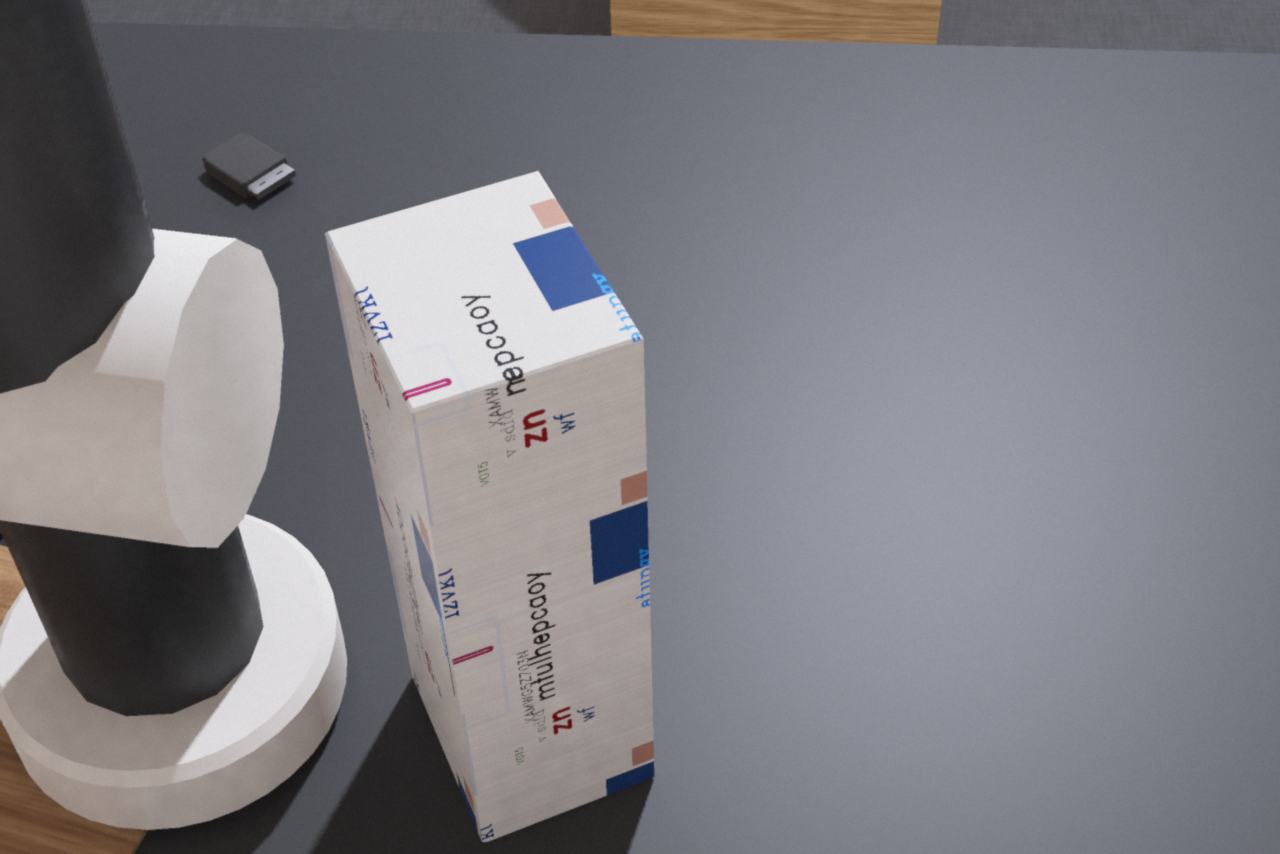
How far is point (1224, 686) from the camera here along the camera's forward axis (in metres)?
0.645

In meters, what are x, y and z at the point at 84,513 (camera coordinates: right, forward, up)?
(-0.157, 0.503, -0.024)

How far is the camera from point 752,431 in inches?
28.92

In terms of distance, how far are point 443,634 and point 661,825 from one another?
130 mm

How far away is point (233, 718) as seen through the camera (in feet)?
1.968

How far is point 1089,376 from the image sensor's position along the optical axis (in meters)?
0.752

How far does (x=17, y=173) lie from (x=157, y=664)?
201 millimetres

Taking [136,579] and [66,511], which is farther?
[136,579]

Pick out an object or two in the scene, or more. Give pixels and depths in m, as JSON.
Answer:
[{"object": "plug", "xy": [248, 166], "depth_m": 0.843}]

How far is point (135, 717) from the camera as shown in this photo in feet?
1.972

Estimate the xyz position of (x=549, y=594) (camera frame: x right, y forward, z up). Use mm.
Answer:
(-27, 525, -49)

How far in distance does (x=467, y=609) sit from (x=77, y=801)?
0.182 metres

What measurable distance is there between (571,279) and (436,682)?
0.170 m

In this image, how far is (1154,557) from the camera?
686 millimetres

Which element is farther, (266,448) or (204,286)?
(266,448)

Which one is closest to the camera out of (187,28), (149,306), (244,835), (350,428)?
(149,306)

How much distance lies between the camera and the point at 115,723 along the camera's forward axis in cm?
60.0

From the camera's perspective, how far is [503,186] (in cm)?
50.8
